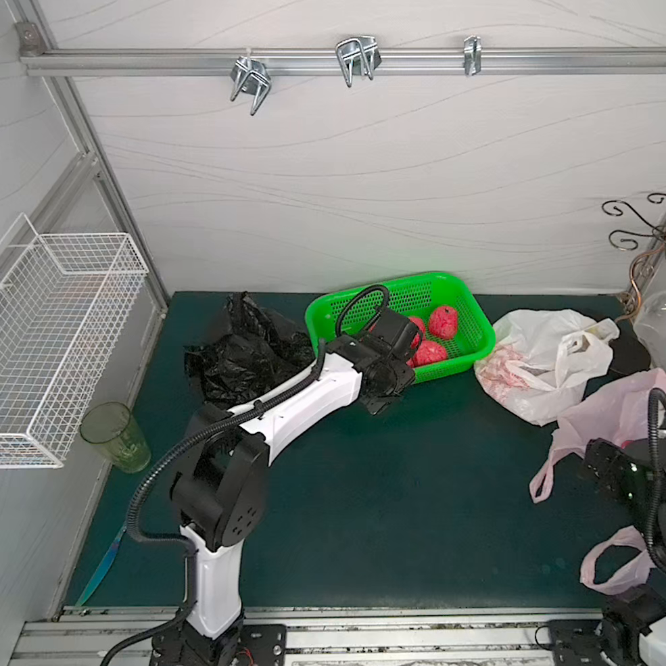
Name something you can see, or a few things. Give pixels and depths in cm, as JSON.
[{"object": "green translucent cup", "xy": [111, 424], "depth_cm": 85.7}, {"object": "clear glass on stand", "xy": [664, 310], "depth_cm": 89.2}, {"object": "aluminium crossbar rail", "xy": [33, 60], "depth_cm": 78.6}, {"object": "small metal hook", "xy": [472, 59], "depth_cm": 80.2}, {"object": "white wire basket", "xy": [7, 378], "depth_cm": 69.6}]
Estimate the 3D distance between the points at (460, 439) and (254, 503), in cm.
58.5
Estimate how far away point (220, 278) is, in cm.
122.7
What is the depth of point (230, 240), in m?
1.133
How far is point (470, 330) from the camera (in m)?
1.121
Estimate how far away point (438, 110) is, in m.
0.916
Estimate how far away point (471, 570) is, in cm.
82.9
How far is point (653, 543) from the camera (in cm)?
53.5
